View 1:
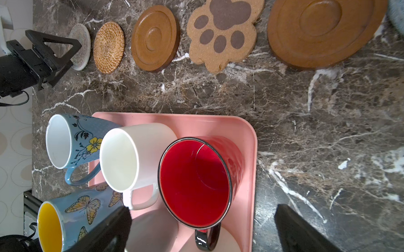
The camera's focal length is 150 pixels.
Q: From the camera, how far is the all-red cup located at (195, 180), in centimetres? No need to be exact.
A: About 23 centimetres.
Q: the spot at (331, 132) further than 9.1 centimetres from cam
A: yes
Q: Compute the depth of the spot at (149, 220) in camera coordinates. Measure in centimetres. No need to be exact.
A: The depth is 23 centimetres.
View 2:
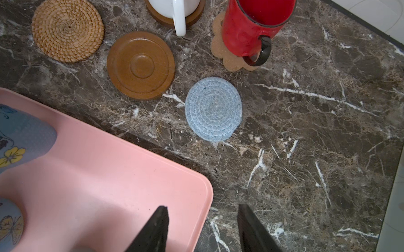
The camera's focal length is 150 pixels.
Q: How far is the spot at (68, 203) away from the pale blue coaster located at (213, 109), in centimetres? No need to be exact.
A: Estimated: 27 centimetres.
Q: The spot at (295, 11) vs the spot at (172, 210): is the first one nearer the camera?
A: no
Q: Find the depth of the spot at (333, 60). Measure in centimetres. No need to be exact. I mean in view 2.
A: It's about 31 centimetres away.
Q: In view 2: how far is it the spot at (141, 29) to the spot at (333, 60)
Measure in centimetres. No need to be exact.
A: About 38 centimetres, straight-line.
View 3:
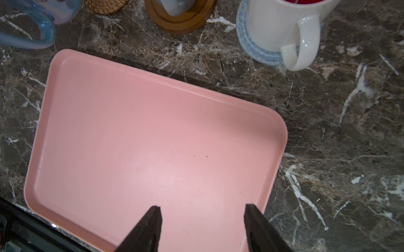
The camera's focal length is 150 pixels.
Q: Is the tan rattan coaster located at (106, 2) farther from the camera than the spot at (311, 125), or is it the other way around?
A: The tan rattan coaster located at (106, 2) is further.
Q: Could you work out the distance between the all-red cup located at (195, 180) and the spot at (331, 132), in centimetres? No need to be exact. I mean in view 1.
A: I get 18 centimetres.
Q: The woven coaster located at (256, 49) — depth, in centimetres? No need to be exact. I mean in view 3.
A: Looks like 20 centimetres.
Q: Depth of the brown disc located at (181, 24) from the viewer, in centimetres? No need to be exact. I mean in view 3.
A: Maybe 21 centimetres.
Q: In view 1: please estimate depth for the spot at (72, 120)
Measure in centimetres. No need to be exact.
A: I'd say 24 centimetres.
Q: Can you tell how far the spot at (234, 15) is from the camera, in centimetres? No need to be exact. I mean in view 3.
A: The depth is 21 centimetres.
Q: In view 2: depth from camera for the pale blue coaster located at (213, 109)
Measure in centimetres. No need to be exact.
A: The pale blue coaster located at (213, 109) sits about 27 centimetres away.
